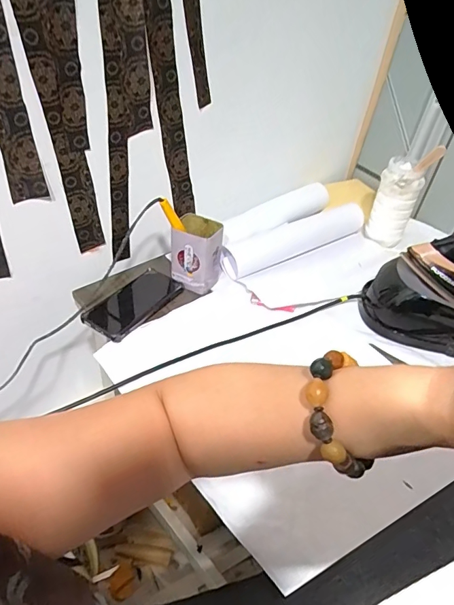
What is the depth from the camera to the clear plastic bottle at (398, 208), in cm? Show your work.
Edge pixels: (409, 162), (375, 242)
Physical span across the line of sight: about 17.3 cm
Span in pixels = sqrt((409 - 375)^2 + (242 - 162)^2) = 87 px
Focal length: about 440 px
Distance = focal length * physical span / span in pixels = 440 * 17.3 / 87 = 87.5 cm
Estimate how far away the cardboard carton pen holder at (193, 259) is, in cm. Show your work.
Edge pixels: (199, 215), (194, 293)
Physical span across the line of sight: about 13.2 cm
Span in pixels = sqrt((199 - 194)^2 + (293 - 215)^2) = 78 px
Distance = focal length * physical span / span in pixels = 440 * 13.2 / 78 = 74.5 cm
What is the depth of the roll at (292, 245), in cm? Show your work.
Edge pixels: (222, 266), (363, 215)
Physical span across the line of sight: about 29.1 cm
Span in pixels = sqrt((363 - 222)^2 + (266 - 215)^2) = 150 px
Distance = focal length * physical span / span in pixels = 440 * 29.1 / 150 = 85.4 cm
